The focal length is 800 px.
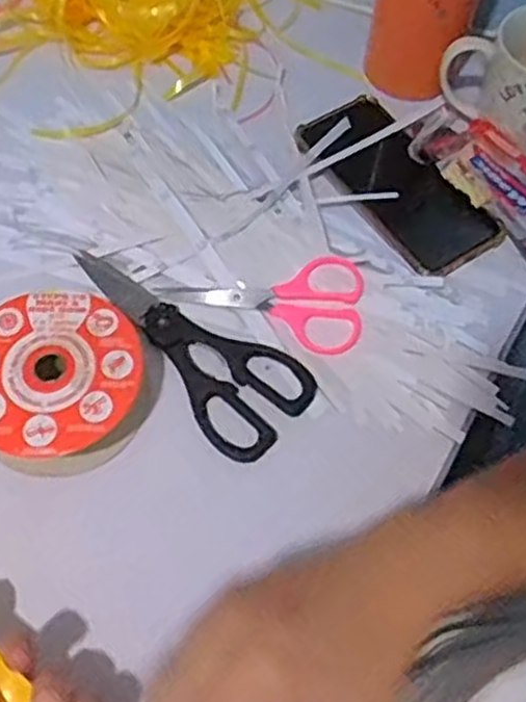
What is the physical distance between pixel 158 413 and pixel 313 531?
0.12 meters

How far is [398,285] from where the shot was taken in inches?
22.03

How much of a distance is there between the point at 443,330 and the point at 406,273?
0.05 m

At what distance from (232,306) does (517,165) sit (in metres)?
0.24

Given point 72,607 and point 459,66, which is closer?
point 72,607

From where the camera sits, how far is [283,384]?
52.8cm

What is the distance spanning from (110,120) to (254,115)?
0.11 m

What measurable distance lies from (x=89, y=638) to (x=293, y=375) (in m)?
0.20

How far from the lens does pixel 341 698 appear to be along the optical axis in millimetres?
314

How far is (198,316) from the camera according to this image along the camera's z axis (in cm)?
55.0

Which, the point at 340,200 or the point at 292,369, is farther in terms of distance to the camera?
the point at 340,200

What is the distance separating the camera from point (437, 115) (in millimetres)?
635

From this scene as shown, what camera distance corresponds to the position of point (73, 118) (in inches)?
24.77

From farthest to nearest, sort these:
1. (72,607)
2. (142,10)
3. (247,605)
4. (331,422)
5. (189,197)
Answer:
(142,10) → (189,197) → (331,422) → (72,607) → (247,605)

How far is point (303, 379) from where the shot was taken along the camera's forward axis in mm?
531

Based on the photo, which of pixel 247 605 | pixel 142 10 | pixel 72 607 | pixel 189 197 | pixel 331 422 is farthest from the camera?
pixel 142 10

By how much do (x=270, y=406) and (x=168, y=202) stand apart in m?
0.17

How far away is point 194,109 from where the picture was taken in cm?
63.1

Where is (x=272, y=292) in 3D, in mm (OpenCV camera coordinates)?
(7, -41, 554)

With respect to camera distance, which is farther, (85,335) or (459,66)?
(459,66)

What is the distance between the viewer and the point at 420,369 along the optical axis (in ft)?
1.76

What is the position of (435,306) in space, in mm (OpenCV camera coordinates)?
(120, -32, 557)

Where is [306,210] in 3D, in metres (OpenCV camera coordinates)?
(0.032, -0.104, 0.584)
